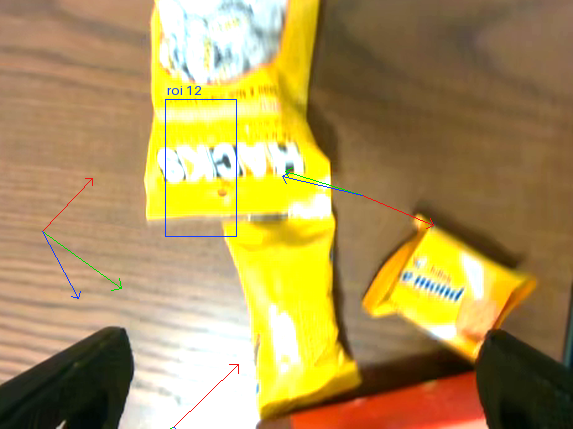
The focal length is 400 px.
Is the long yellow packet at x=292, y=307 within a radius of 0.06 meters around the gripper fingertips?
Nope
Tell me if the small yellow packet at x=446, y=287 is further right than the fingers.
Yep
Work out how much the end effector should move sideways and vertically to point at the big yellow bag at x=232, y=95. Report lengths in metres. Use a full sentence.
Lining the jaws up with the big yellow bag at x=232, y=95 requires a translation of 0.038 meters to the left and 0.030 meters up.
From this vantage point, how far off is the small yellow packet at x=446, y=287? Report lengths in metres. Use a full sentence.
The small yellow packet at x=446, y=287 lies at roughly 0.225 meters from the camera.
